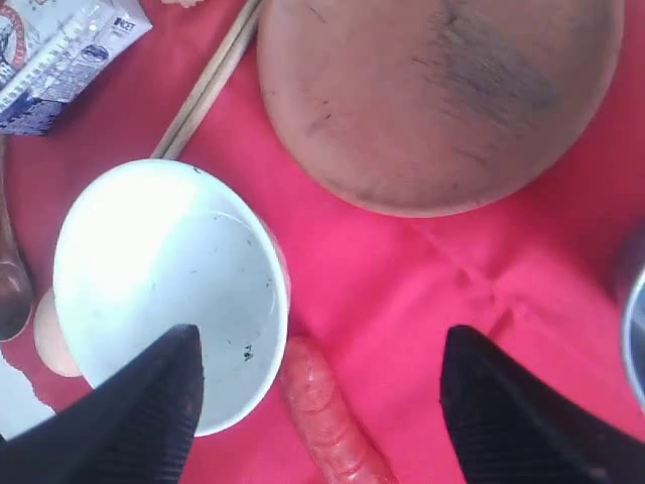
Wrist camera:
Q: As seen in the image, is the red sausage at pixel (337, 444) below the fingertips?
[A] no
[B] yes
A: B
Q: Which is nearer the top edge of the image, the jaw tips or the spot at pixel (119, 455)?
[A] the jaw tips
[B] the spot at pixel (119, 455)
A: A
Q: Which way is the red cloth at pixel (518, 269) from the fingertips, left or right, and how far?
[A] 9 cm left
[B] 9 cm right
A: B
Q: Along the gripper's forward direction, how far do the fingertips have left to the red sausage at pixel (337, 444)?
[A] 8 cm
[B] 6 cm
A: A
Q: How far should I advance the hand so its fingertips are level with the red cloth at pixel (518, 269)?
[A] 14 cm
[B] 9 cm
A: B
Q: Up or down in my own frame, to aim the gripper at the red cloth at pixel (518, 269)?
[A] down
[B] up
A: A
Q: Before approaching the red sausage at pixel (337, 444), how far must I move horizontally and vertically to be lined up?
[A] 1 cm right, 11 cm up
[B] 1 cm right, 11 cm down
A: B
